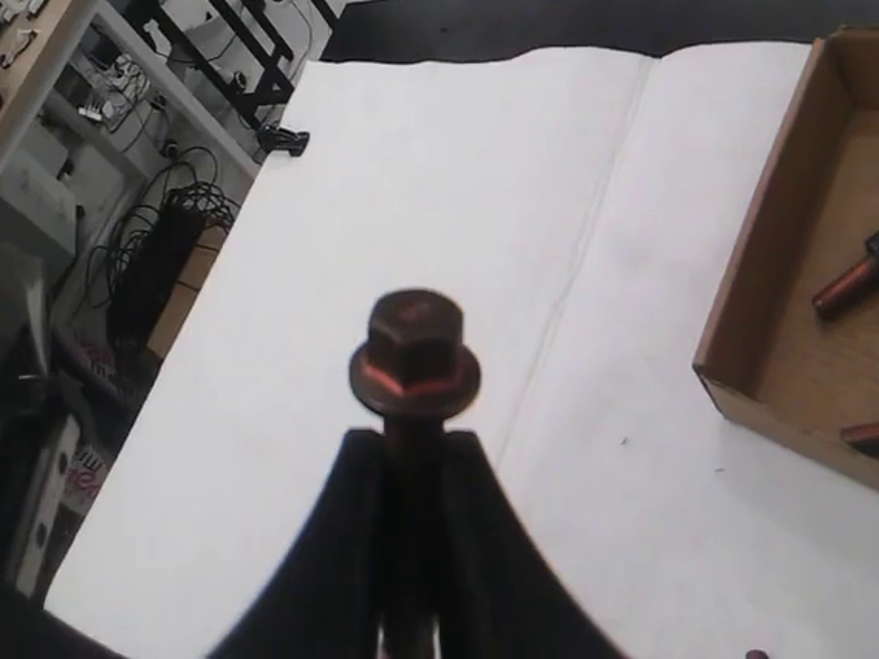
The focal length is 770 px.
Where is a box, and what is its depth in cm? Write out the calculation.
Pixel: (794, 376)
Opposite edges: (802, 76), (802, 454)
Apparent size = 454 - 76 = 378 px
Physical size: about 16.0 cm
Distance from the camera = focal length * physical size / apparent size = 770 * 16.0 / 378 = 32.6 cm
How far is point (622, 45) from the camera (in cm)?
48.5
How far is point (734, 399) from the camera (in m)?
0.301
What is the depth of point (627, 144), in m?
0.440
